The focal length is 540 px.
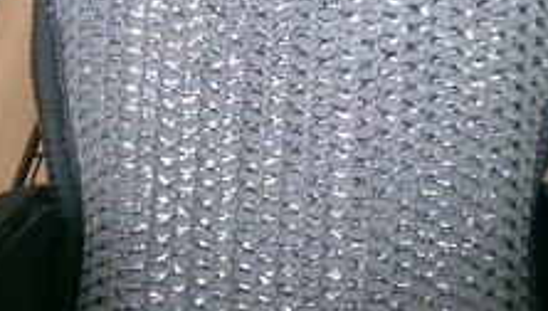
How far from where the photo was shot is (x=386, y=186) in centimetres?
8.0

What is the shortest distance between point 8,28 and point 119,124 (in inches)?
8.36

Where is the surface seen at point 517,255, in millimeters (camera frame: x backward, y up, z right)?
(-84, -15, 37)

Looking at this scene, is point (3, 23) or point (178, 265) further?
point (3, 23)

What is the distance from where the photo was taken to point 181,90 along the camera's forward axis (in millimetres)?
78

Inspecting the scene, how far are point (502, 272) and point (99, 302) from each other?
6.1 cm

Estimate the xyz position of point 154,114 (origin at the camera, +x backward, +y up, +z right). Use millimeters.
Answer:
(-78, 6, -18)

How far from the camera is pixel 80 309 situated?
0.264 feet

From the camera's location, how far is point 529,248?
0.085 metres

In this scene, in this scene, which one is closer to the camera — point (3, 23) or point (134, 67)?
point (134, 67)

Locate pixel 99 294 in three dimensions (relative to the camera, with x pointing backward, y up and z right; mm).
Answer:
(-80, -21, -27)

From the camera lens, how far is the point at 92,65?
79mm

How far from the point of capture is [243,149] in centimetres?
7.9

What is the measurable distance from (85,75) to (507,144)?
0.064 m

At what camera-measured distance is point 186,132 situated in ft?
0.257

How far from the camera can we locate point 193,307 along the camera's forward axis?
0.078 metres

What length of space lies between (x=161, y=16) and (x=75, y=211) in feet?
0.106

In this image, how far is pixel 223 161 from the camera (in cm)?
7.9

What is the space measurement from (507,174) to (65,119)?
67 millimetres
